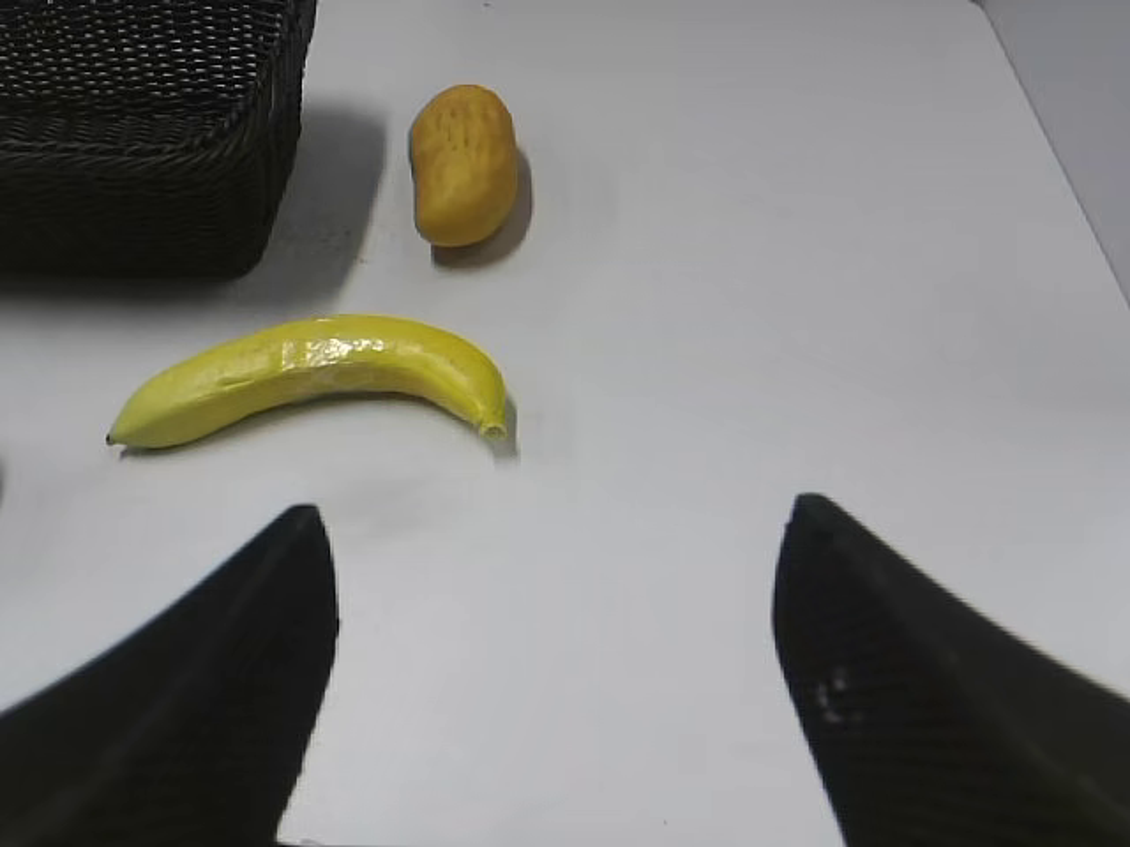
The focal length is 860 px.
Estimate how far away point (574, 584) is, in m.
0.372
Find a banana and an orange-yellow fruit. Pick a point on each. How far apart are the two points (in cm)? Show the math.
Banana: pixel (309, 374), depth: about 41.3 cm
Orange-yellow fruit: pixel (465, 164), depth: about 47.8 cm
Gap across the image: about 13.4 cm
Depth gap = 47.8 - 41.3 = 6.5 cm
Distance = sqrt(gap across the image^2 + depth gap^2) = sqrt(13.4^2 + 6.5^2) = 14.9 cm
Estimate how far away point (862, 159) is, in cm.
54.3
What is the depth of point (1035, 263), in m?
0.476
